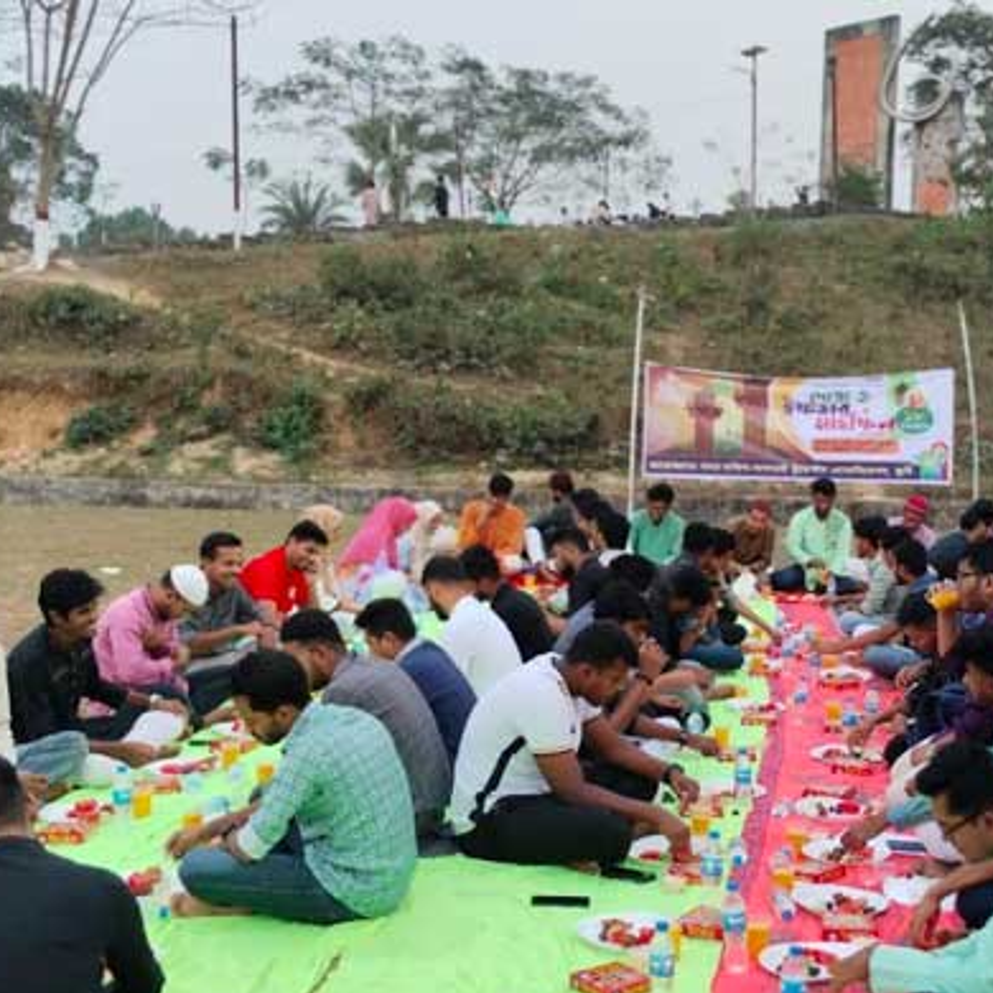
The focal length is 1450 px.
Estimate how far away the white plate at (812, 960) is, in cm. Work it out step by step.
Opposite edges: (763, 949), (860, 948)
True size ≈ 34.6 cm
Apparent size = √((860 - 763)² + (949 - 948)²) = 97 px
Depth = focal length × true size / apparent size = 1450 × 34.6 / 97 = 517.2 cm
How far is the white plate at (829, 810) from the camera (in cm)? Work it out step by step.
Opposite edges: (790, 806), (866, 810)
True size ≈ 36.6 cm
Apparent size = √((866 - 790)² + (810 - 806)²) = 76 px
Depth = focal length × true size / apparent size = 1450 × 36.6 / 76 = 698.3 cm
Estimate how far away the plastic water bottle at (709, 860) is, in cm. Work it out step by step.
Opposite edges: (712, 828), (712, 885)
True size ≈ 23.9 cm
Apparent size = 885 - 828 = 57 px
Depth = focal length × true size / apparent size = 1450 × 23.9 / 57 = 608.0 cm
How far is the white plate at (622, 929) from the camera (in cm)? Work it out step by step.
Opposite edges: (576, 929), (668, 925)
True size ≈ 34.4 cm
Apparent size = √((668 - 576)² + (929 - 925)²) = 92 px
Depth = focal length × true size / apparent size = 1450 × 34.4 / 92 = 542.2 cm
